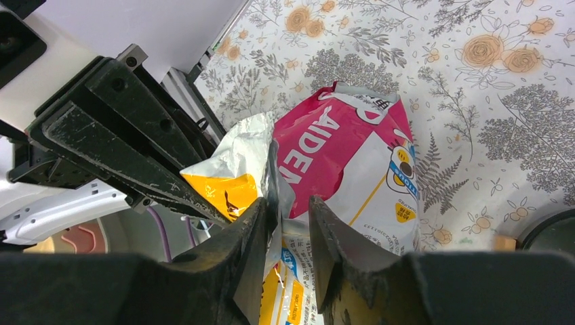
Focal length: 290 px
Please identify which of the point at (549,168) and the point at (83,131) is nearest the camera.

the point at (83,131)

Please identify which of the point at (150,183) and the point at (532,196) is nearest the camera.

the point at (150,183)

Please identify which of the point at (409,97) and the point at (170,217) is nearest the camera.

the point at (409,97)

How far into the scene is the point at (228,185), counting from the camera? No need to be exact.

around 16 centimeters

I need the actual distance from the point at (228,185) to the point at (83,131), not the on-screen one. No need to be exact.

around 8 centimeters

